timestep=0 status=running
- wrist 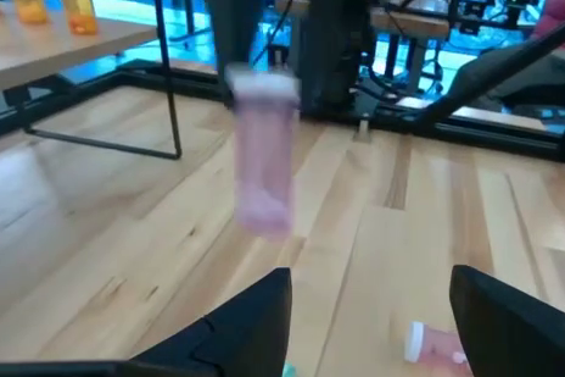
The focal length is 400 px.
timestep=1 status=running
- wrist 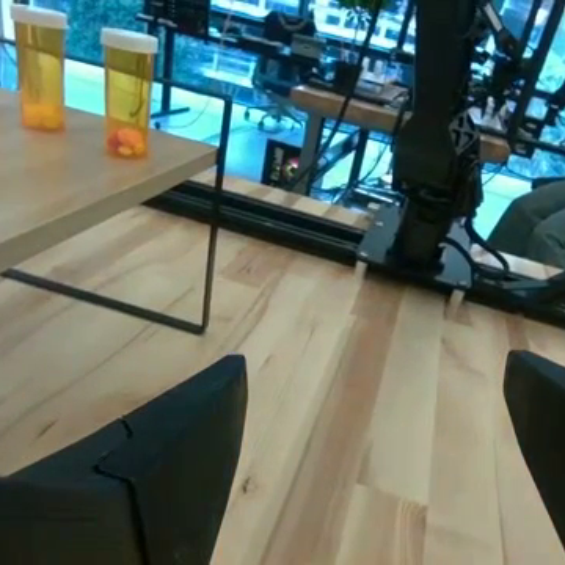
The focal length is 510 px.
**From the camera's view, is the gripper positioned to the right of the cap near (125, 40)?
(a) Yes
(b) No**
a

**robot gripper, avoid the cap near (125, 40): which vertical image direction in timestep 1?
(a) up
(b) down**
b

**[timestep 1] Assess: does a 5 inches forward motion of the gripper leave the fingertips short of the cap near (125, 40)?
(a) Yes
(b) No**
a

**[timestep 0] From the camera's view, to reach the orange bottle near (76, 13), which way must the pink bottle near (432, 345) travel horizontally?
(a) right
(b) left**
b

